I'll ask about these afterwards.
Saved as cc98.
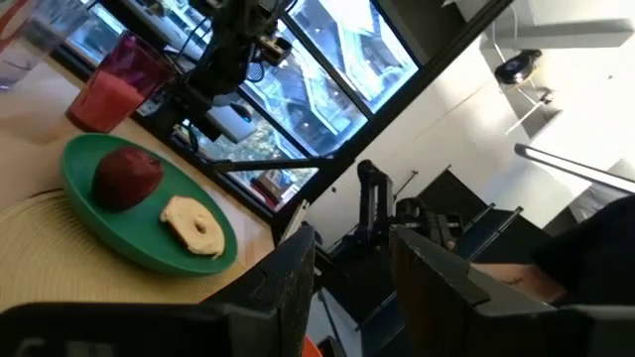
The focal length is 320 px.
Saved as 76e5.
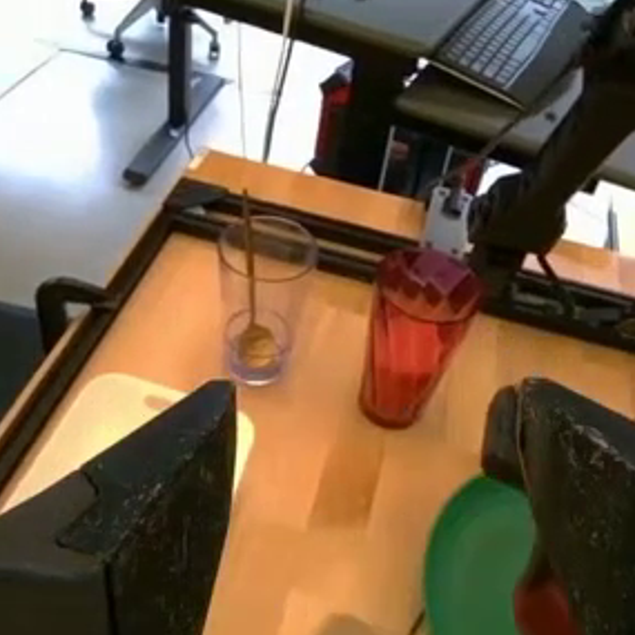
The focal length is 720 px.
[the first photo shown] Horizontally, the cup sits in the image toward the left.
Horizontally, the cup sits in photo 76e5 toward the right.
